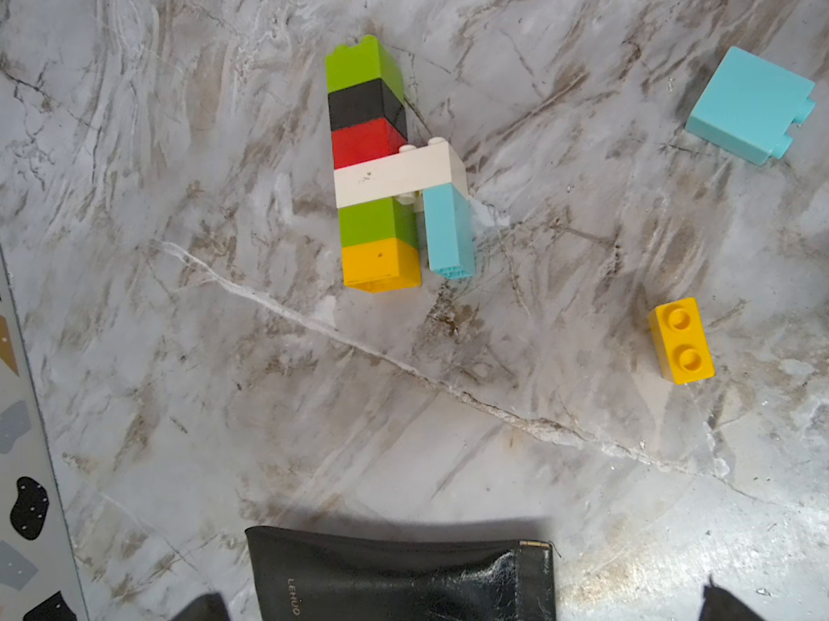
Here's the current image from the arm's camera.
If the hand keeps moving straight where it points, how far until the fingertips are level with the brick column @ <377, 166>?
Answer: 19.6cm
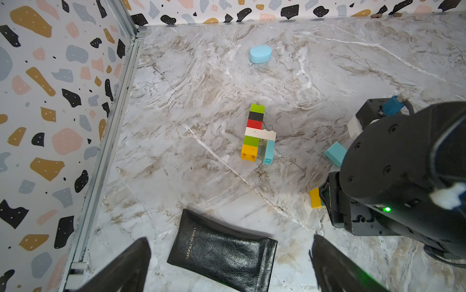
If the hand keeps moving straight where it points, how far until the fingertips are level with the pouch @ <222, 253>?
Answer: 11.5cm
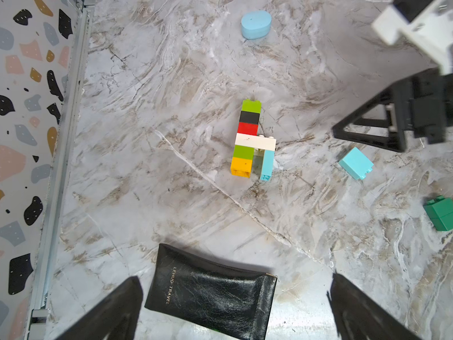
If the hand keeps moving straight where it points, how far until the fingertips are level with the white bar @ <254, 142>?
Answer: 23.7cm
